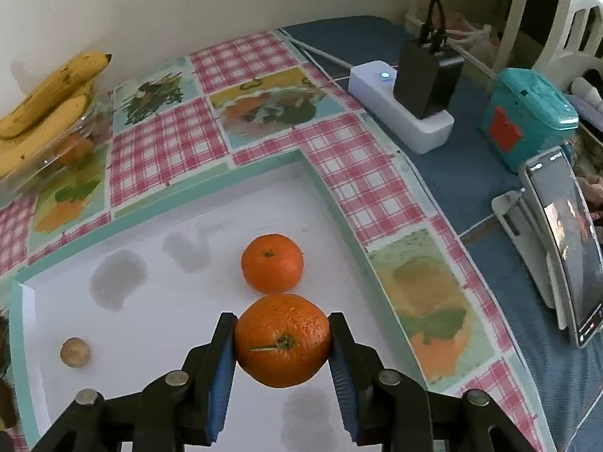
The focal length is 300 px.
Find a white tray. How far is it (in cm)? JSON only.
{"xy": [199, 228], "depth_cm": 23.3}
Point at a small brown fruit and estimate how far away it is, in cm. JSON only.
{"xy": [76, 353], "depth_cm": 18.0}
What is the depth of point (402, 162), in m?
0.236
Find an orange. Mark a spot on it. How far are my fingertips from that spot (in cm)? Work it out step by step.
Where the fingertips would meet: pixel (281, 327), depth ≈ 12.9 cm
Orange: pixel (281, 335), depth ≈ 9.8 cm
Forward = object depth - fingertip depth = 9.8 - 12.9 = -3.1 cm
Right of the fingertips ≈ 0.0 cm
Down from the fingertips ≈ -0.6 cm
Total distance = √(forward² + right² + down²) = √((-3.1)² + 0.0² + (-0.6)²) = 3.2 cm
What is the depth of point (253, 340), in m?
0.100
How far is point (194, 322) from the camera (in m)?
0.201
